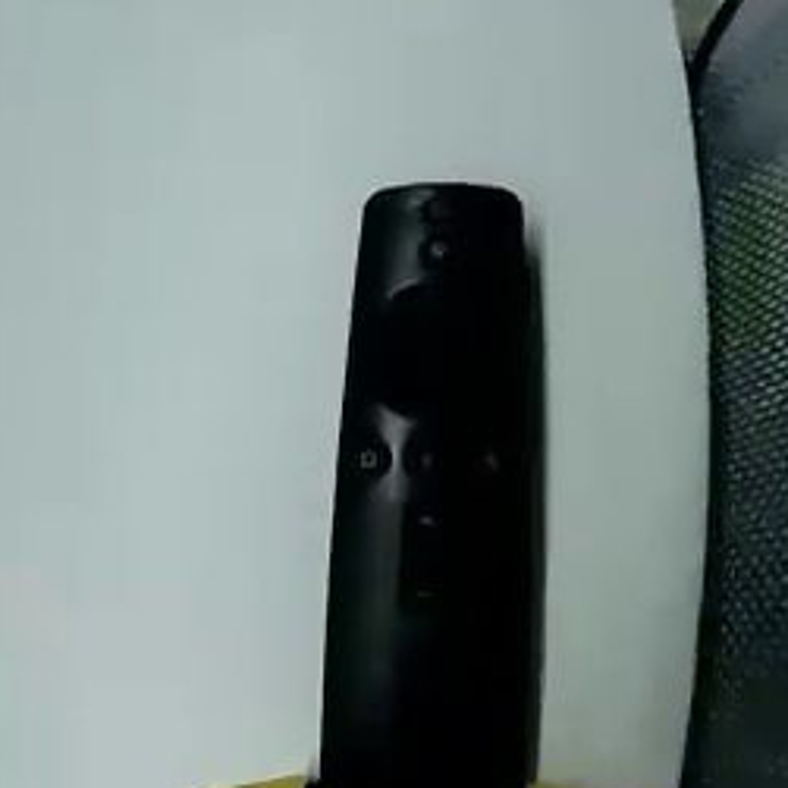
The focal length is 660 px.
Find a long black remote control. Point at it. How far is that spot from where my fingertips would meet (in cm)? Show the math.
Where the fingertips would meet: at (412, 708), depth: about 12.4 cm
Long black remote control: at (431, 635), depth: about 10.6 cm
Ahead = object depth - fingertip depth = 10.6 - 12.4 = -1.8 cm
Right of the fingertips: about 0.4 cm
Down from the fingertips: about -2.0 cm
Total distance = sqrt(ahead^2 + right^2 + down^2) = sqrt((-1.8)^2 + 0.4^2 + (-2.0)^2) = 2.7 cm
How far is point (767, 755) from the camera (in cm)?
11.5
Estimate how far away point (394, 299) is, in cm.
12.2
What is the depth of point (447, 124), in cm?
16.5
